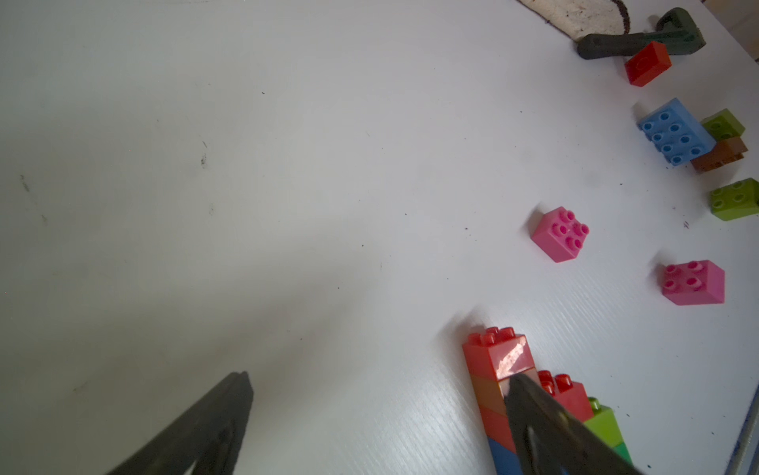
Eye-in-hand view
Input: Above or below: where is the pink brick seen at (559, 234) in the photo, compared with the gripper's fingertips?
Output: above
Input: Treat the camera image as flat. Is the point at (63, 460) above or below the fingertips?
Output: below
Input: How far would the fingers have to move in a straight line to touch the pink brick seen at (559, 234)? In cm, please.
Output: 20.1 cm
